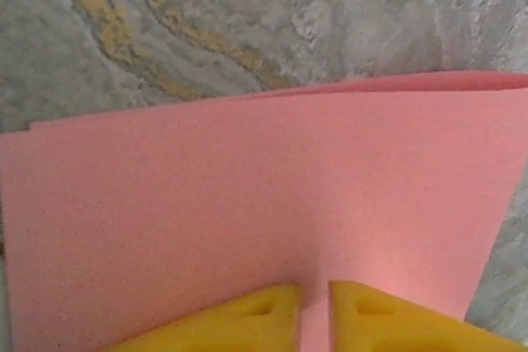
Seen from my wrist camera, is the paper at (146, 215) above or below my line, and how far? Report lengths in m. up 0.032
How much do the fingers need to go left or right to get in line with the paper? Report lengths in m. left 0.021
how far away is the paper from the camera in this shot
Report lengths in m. 0.065
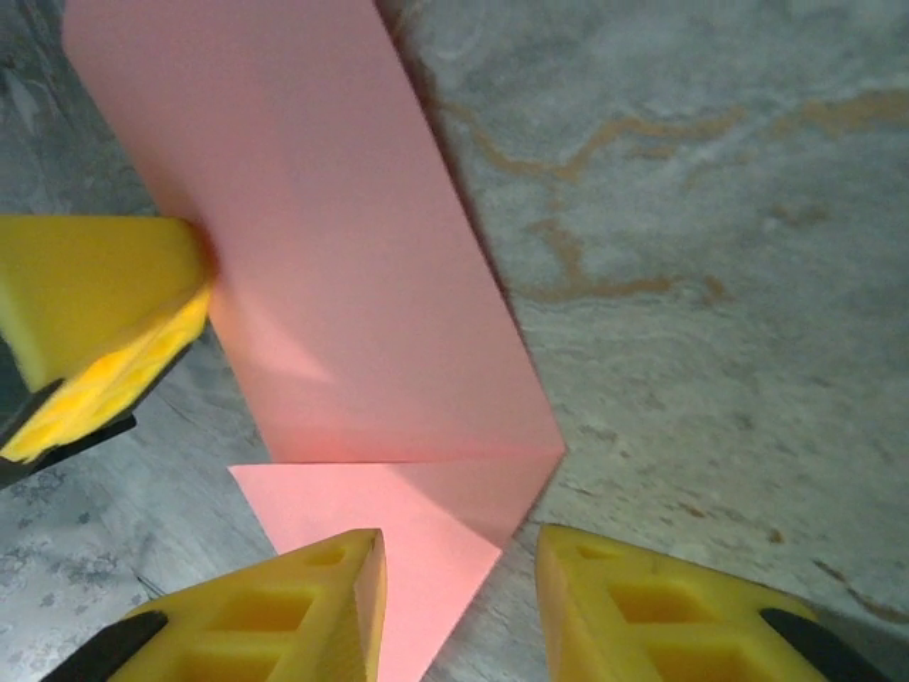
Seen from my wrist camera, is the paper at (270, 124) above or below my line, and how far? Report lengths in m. up 0.065
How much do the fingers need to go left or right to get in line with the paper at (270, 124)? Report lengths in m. left 0.032
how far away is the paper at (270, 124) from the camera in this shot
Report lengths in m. 0.093
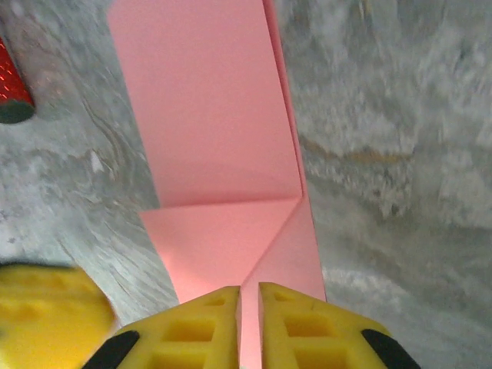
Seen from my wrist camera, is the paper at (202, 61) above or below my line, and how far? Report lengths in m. up 0.065
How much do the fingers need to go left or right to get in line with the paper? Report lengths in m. left 0.020
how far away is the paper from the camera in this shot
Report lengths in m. 0.128
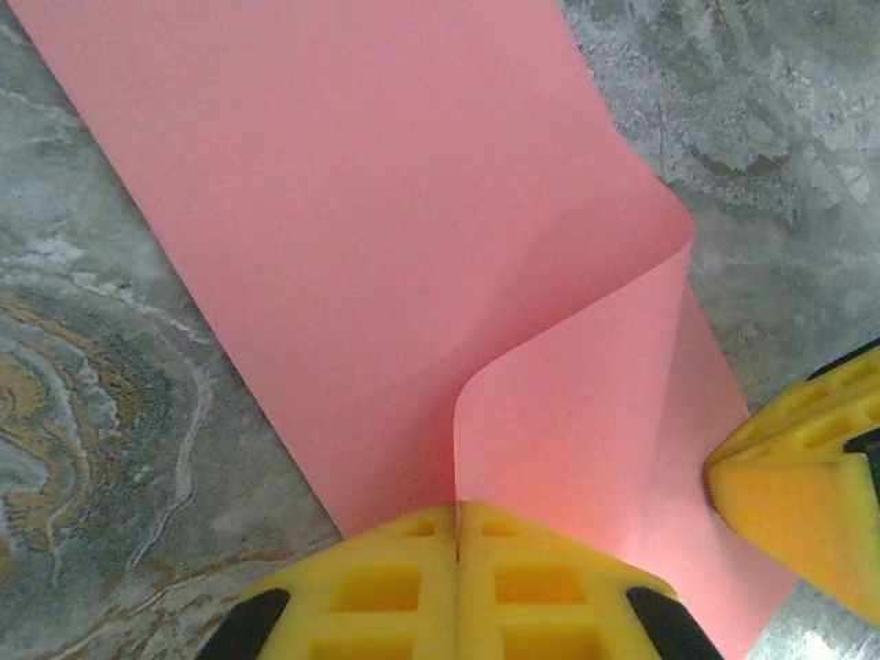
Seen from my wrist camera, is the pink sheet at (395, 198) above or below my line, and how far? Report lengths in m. up 0.051
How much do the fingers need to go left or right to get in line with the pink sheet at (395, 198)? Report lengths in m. left 0.011
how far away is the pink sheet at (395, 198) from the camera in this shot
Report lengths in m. 0.100
